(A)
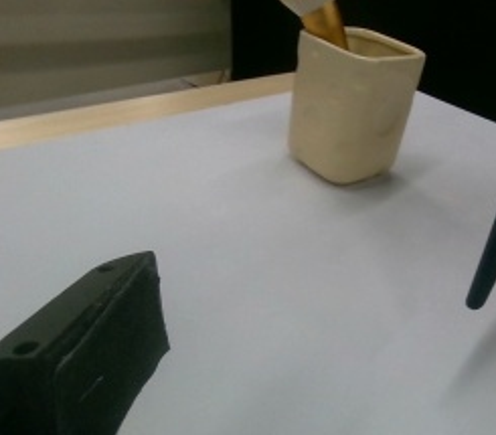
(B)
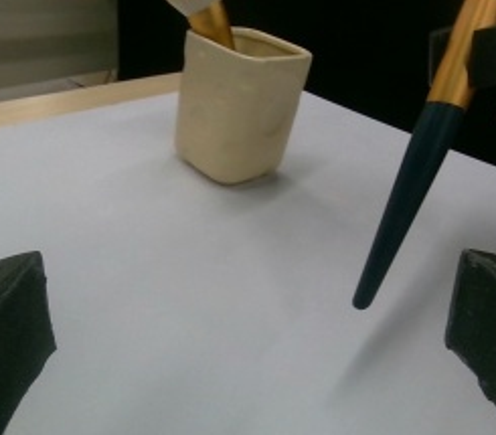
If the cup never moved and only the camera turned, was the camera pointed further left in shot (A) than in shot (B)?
Yes
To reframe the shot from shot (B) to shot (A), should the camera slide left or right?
Left
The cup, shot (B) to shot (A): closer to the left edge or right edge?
Right edge
